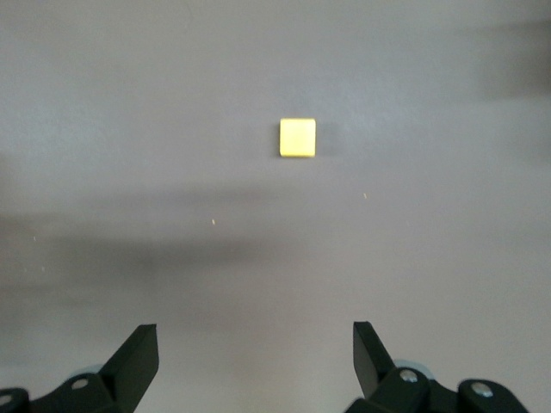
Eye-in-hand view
40 inches: is the yellow block seen at (x=297, y=138) farther than that from the camera?
Answer: no
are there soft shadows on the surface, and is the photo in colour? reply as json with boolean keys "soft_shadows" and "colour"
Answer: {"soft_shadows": true, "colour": true}
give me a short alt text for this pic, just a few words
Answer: yellow block on a plain grey surface, black gripper below
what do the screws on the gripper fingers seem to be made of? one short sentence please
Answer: they look like they're made of silvery metal.
